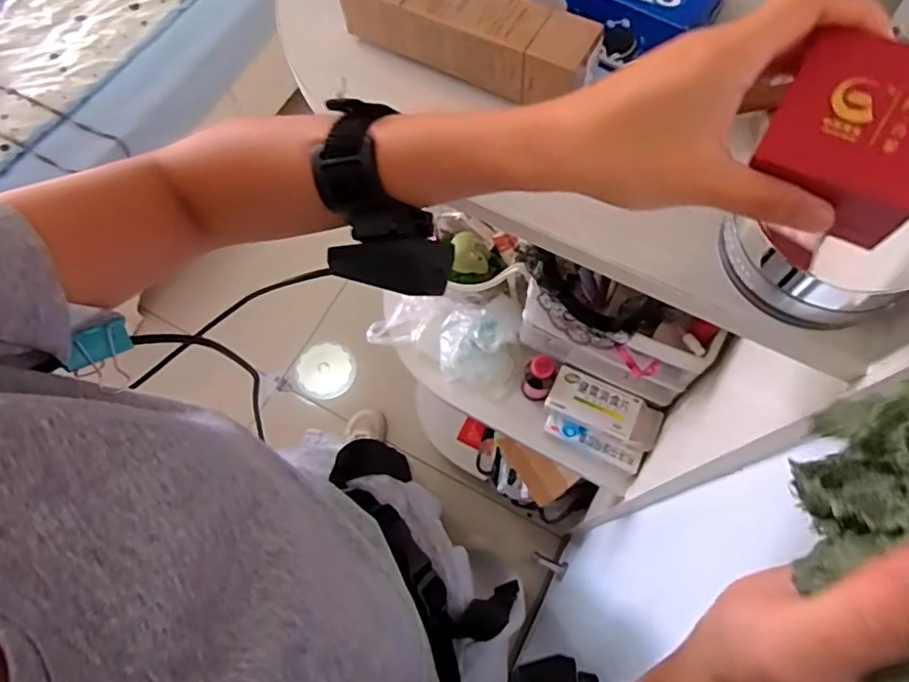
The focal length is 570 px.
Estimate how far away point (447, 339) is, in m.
0.793
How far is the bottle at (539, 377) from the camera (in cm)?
78.4
